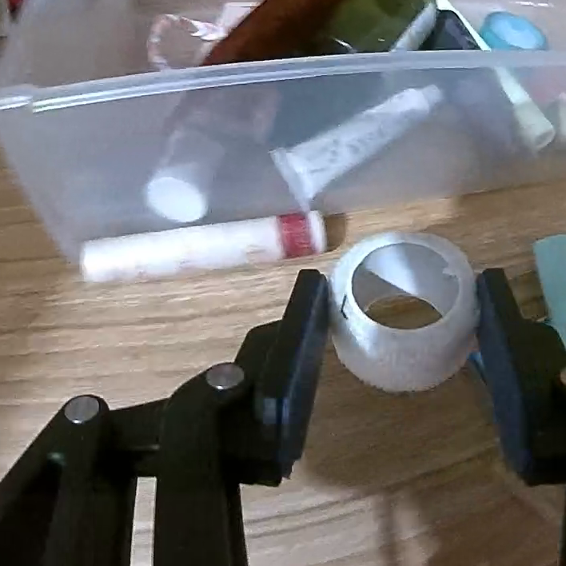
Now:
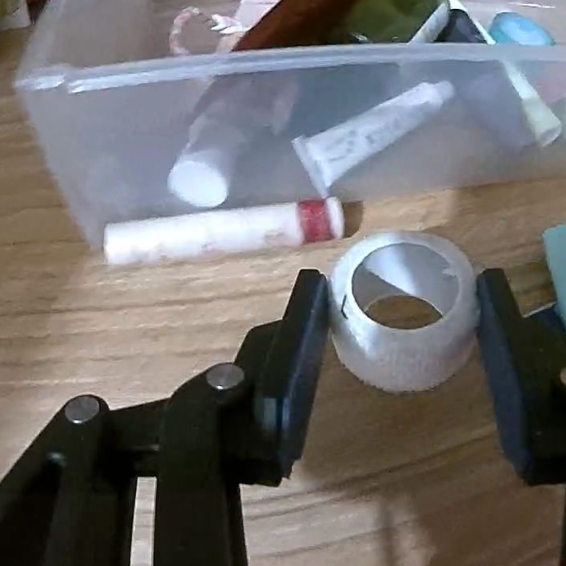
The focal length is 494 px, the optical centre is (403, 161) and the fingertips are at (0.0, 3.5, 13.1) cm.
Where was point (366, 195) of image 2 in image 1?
[350, 206]
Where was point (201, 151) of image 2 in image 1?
[179, 165]
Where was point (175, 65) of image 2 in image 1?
[142, 79]
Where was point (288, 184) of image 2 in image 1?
[269, 197]
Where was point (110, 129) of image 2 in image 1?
[85, 145]
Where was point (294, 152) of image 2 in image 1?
[274, 164]
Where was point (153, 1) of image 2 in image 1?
[137, 4]
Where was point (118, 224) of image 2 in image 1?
[94, 241]
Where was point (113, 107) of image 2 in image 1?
[85, 123]
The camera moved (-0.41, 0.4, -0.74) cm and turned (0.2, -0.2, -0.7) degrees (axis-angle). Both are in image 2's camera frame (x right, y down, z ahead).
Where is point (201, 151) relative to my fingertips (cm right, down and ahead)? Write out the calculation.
Match in image 1: (179, 165)
Lens distortion: too large to triangulate
Depth ≈ 13.8 cm
Right of the camera ≈ -6.0 cm
Down from the camera ≈ -0.3 cm
Offset = (right, down, depth) − fingertips = (-6.0, -0.3, 13.8) − (0.0, 3.5, 13.1) = (-6.0, -3.8, 0.7) cm
Is that point where the fingertips would close? no
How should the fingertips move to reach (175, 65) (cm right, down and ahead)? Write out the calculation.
Match in image 1: (142, 79)
Lens distortion: too large to triangulate
Depth ≈ 11.2 cm
Right of the camera ≈ -5.7 cm
Down from the camera ≈ -2.4 cm
Offset = (right, down, depth) − fingertips = (-5.7, -2.4, 11.2) − (0.0, 3.5, 13.1) = (-5.7, -5.9, -1.9) cm
Is that point where the fingertips would close? no
